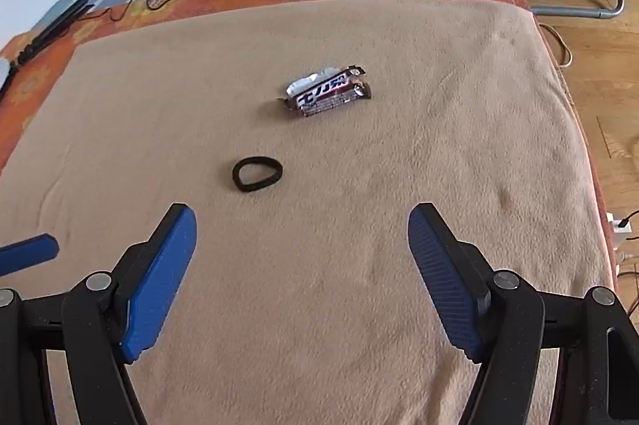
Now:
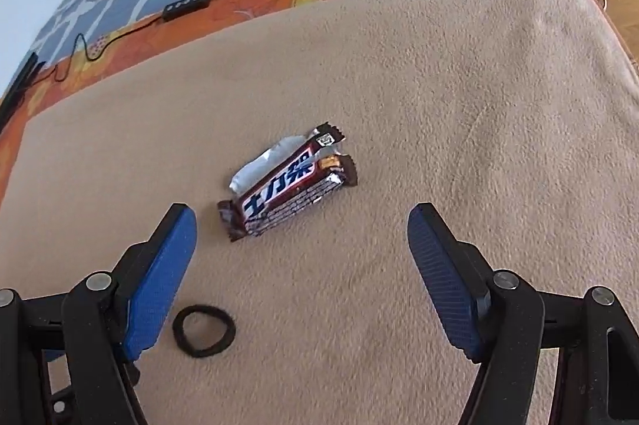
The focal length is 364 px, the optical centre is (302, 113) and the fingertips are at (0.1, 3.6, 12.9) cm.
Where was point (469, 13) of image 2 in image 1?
[451, 22]
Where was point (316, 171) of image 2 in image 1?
[349, 84]
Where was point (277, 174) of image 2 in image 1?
[323, 84]
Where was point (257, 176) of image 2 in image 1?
[308, 85]
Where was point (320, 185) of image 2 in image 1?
[350, 92]
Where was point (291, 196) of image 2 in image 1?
[331, 95]
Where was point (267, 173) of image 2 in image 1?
[315, 84]
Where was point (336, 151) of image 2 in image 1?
[360, 78]
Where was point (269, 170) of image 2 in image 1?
[317, 82]
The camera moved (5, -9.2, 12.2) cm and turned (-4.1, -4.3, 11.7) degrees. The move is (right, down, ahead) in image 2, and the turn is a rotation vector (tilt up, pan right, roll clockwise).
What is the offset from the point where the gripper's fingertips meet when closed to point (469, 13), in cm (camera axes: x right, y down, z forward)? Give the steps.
In image 1: (451, 22)
Lens distortion: too large to triangulate
Estimated depth ≈ 23.6 cm
Right of the camera ≈ 12.1 cm
Down from the camera ≈ -7.3 cm
Offset = (right, down, depth) − fingertips = (12.1, -7.3, 23.6) − (0.1, 3.6, 12.9) = (12.0, -10.9, 10.7) cm
Would the fingertips close on that exact spot? no
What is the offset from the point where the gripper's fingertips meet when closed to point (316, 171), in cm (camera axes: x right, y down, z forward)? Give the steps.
In image 1: (349, 84)
Lens distortion: small
Without the rotation = (349, 84) rotated by (4.1, 4.3, -11.7) degrees = (368, 45)
Disparity in y = 45 − 171 = -126 px
Pixels from centre = 45 − 113 = -68 px
Depth = (focal length × move down − pixels from centre × move ahead) / disparity = (364 × (-9.2) − (-68) × 12.2) / (-126) = (-3348.8 − (-829.6)) / (-126) = -2519.2 / (-126) = 20.0 cm
Right of the camera = (x − centre x) × depth / focal length = (316 − 302) × 20.0 / 364 = 0.8 cm
Down from the camera = (y − centre y) × depth / focal length = (171 − 113) × 20.0 / 364 = 3.2 cm
Offset = (right, down, depth) − fingertips = (0.8, 3.2, 20.0) − (0.1, 3.6, 12.9) = (0.7, -0.4, 7.1) cm
Would the fingertips close on that exact spot? no
